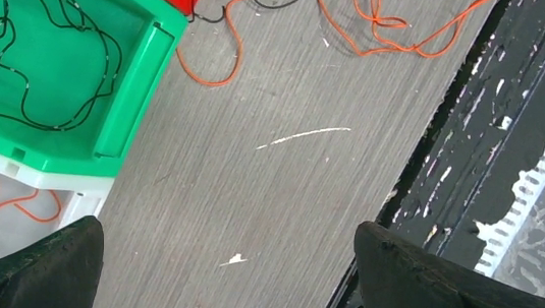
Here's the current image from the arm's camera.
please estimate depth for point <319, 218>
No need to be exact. 38 centimeters
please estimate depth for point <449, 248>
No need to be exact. 42 centimeters
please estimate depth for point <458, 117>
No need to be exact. 39 centimeters
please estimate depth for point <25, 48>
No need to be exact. 29 centimeters
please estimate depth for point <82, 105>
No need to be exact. 31 centimeters
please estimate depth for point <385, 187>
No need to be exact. 39 centimeters
